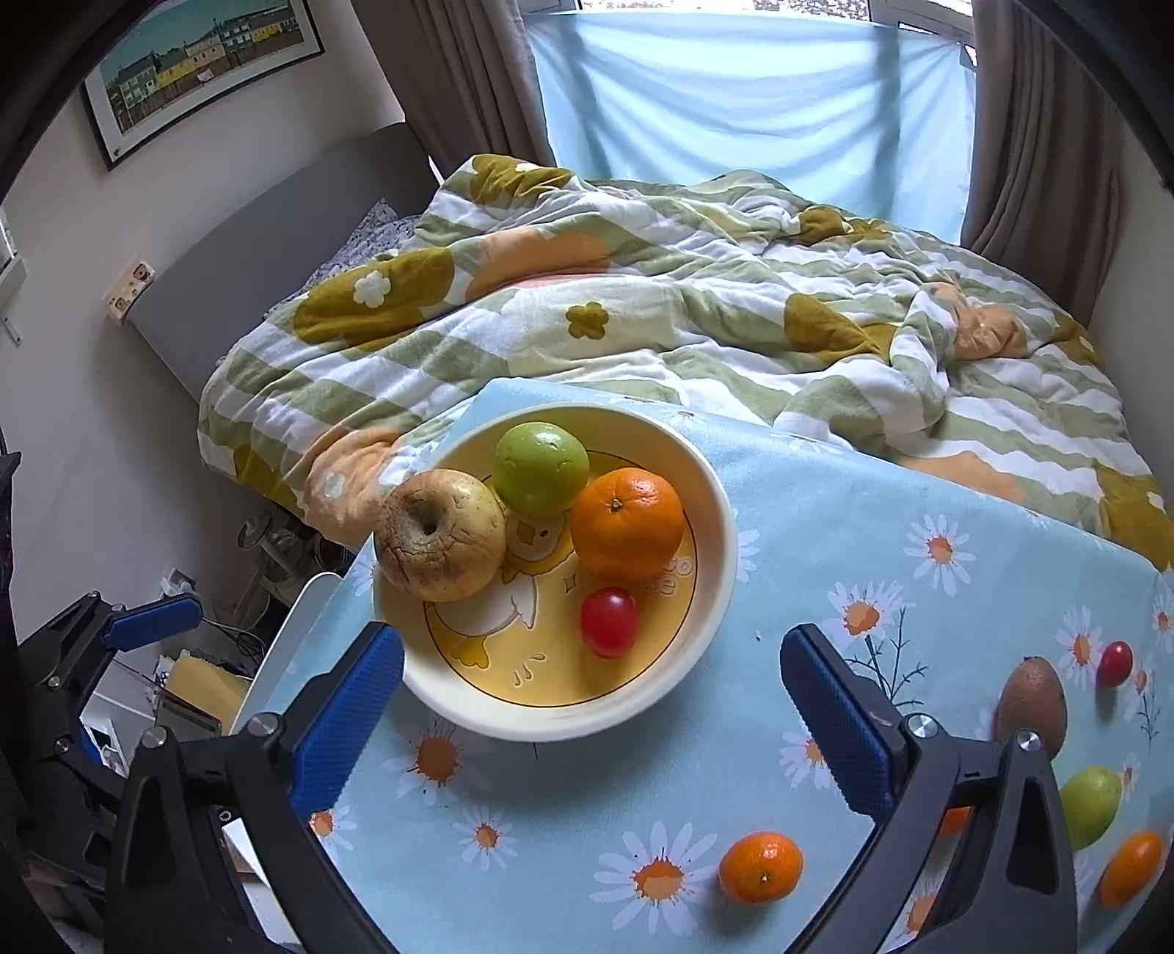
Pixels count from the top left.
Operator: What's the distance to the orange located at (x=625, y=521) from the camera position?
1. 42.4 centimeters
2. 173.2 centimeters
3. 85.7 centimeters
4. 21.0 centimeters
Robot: 4. 21.0 centimeters
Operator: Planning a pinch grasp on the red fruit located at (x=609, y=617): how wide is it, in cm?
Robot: 2.7 centimeters
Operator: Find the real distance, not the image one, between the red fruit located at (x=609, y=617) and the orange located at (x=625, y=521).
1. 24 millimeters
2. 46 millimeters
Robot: 2. 46 millimeters
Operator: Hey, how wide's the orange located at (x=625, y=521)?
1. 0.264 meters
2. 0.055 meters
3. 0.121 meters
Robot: 2. 0.055 meters
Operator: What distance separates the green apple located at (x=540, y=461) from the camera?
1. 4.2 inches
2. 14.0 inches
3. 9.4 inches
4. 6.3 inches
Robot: 3. 9.4 inches
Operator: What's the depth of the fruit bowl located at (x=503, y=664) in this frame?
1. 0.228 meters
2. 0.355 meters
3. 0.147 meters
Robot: 1. 0.228 meters
